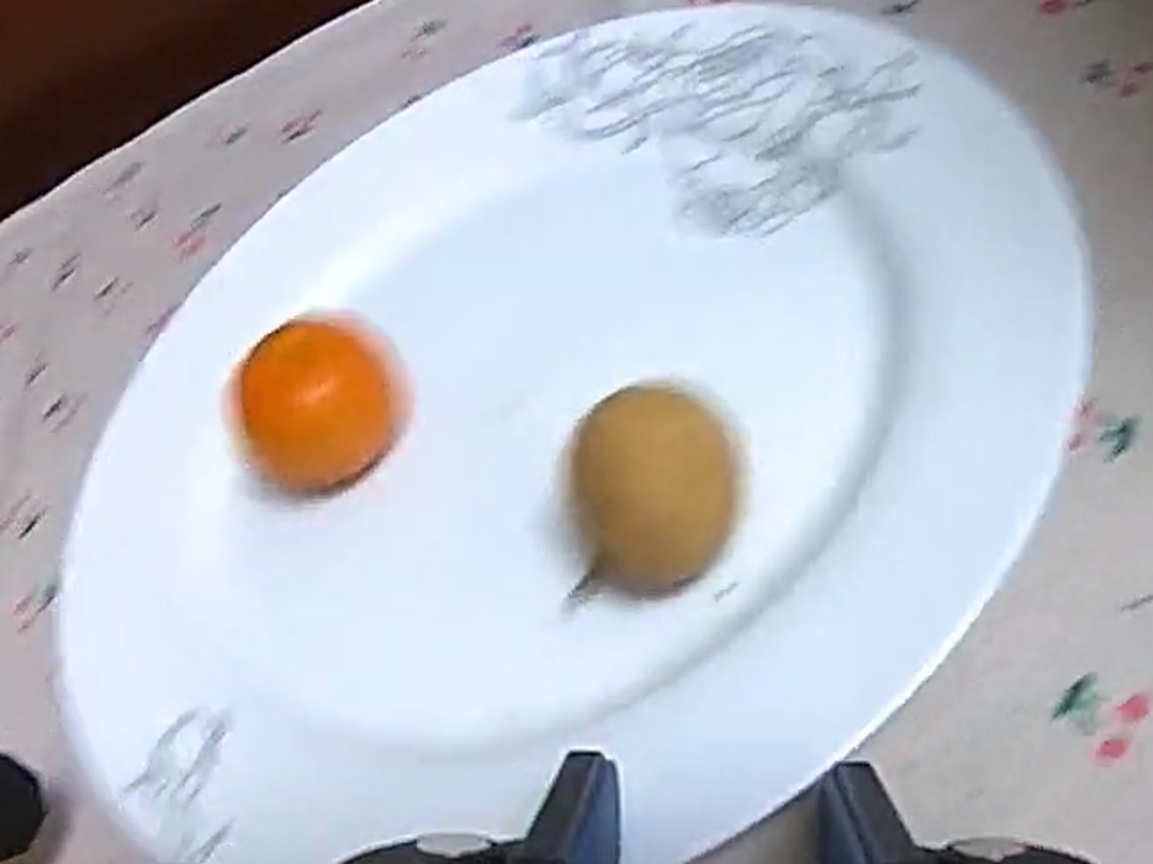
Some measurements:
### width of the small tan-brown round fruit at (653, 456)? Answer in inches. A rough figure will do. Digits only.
1

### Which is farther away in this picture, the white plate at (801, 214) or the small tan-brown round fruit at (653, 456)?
white plate

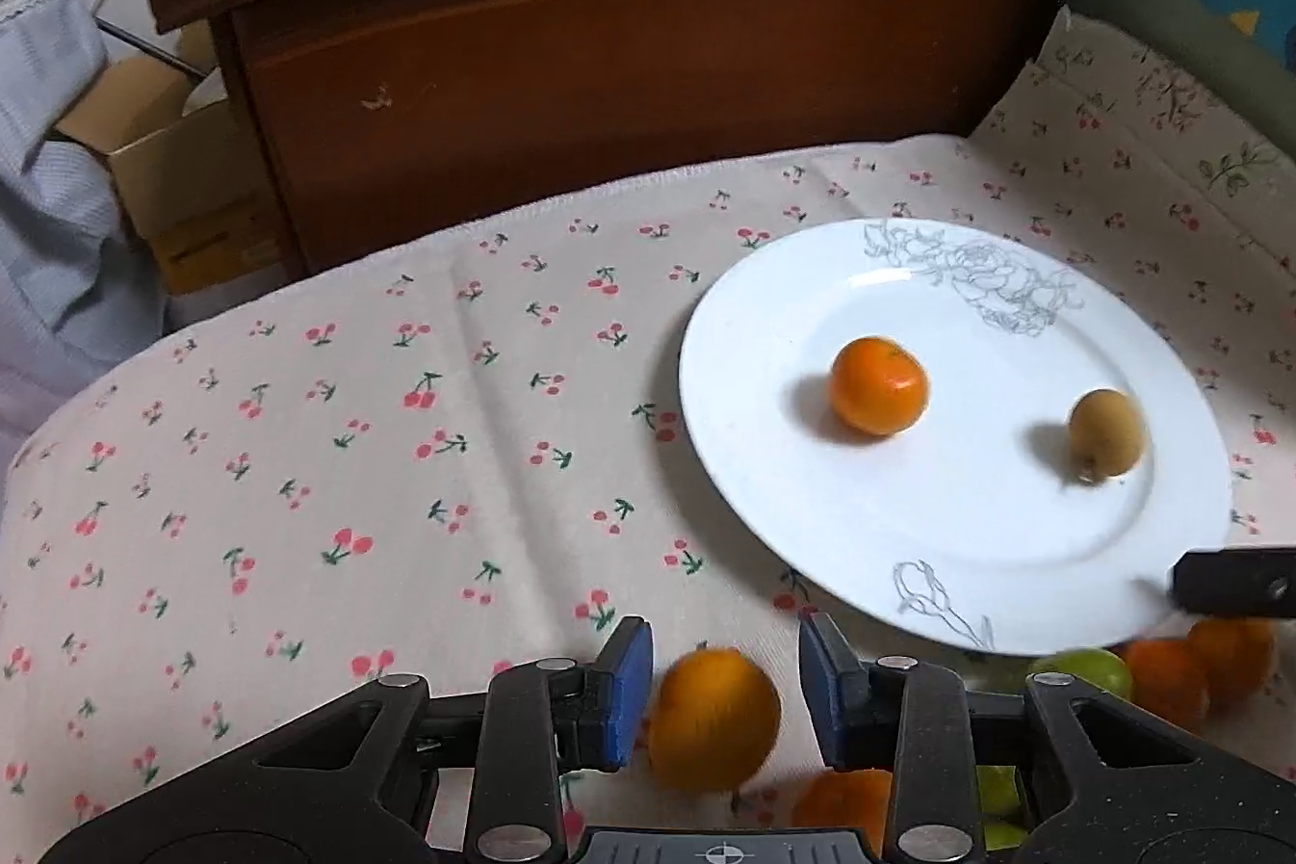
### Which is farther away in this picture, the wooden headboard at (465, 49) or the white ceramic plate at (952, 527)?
wooden headboard

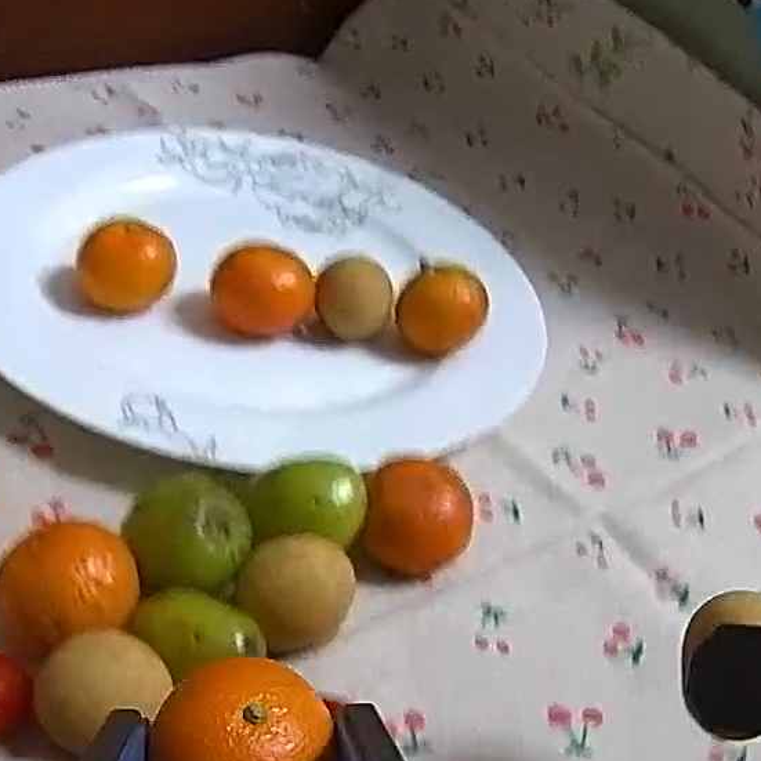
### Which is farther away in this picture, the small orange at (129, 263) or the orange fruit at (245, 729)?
small orange

